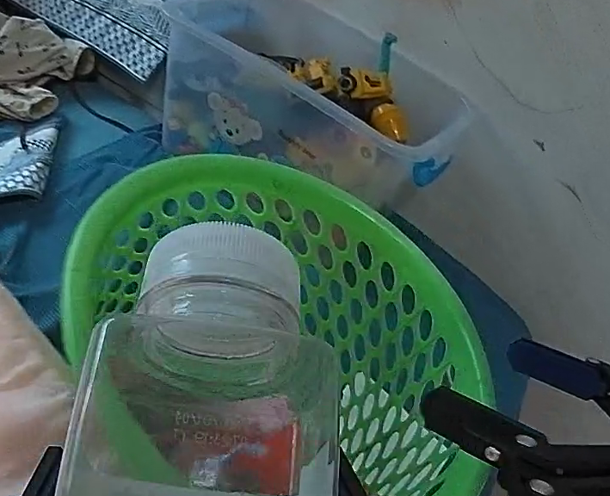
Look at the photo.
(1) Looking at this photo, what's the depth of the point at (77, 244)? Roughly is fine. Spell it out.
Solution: twenty-four centimetres
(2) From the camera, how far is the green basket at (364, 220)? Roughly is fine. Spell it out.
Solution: thirty-nine centimetres
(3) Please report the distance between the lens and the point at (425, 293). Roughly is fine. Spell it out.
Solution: thirty-eight centimetres
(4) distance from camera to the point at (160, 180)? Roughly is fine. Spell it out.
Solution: thirty-one centimetres
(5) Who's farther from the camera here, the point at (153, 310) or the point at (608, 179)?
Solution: the point at (608, 179)
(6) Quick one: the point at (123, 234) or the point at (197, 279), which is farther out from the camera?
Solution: the point at (123, 234)
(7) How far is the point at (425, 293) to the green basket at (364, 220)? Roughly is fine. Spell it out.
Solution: seven centimetres
